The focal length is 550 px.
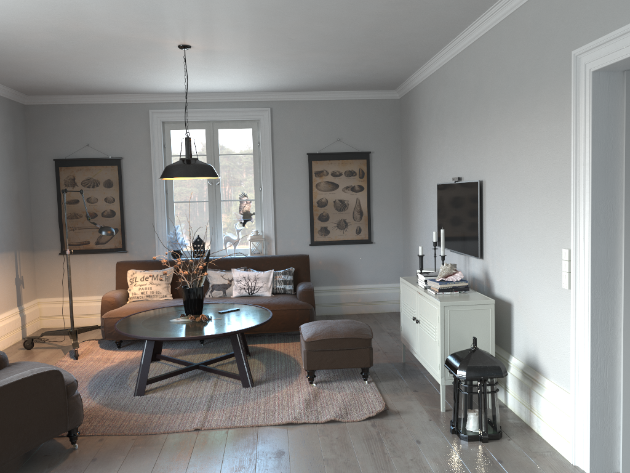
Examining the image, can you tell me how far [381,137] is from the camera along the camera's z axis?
6.75 m

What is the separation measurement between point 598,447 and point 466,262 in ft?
6.50

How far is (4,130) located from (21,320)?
6.84ft

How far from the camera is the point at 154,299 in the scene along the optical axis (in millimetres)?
5797

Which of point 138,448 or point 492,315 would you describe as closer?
point 138,448

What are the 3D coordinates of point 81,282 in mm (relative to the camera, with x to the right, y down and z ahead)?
(-2815, 603, 6578)

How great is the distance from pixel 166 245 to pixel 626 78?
5233 millimetres

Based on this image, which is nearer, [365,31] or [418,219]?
[365,31]

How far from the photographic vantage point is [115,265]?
660cm

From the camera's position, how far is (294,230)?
674 centimetres

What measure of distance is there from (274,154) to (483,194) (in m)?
3.12

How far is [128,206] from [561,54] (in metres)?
5.10

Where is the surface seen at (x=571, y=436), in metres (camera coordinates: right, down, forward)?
(1.39, 1.10, 2.95)

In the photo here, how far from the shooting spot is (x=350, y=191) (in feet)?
22.1

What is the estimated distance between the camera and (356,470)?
296cm

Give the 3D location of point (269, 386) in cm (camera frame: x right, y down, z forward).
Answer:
(-35, 120, 427)

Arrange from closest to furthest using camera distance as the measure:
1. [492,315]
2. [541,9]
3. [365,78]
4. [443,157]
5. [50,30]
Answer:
1. [541,9]
2. [492,315]
3. [50,30]
4. [443,157]
5. [365,78]

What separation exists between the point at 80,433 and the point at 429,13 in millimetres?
3658

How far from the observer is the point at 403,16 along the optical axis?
3.88 metres

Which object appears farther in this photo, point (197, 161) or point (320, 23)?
point (197, 161)

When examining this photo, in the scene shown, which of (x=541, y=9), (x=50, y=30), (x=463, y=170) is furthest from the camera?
(x=463, y=170)

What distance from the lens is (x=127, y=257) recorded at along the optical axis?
6603 millimetres

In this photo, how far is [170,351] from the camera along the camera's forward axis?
5344mm
